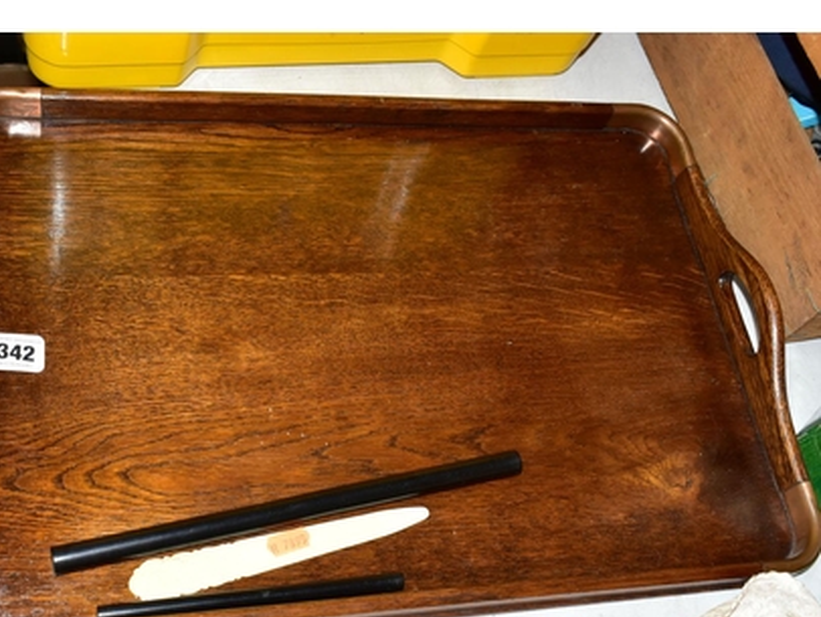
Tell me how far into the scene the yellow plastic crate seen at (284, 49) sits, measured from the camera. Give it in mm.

It's roughly 1268 mm from the lens.

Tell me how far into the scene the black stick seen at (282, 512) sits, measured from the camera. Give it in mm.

It's roughly 1080 mm from the lens.

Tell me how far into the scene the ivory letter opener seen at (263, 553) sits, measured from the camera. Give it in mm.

It's roughly 1086 mm from the lens.

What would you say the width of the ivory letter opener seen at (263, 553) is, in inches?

roughly 0.9 in

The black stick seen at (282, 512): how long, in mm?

around 309 mm

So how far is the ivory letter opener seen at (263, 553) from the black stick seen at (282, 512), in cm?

Estimated: 3.0 cm.

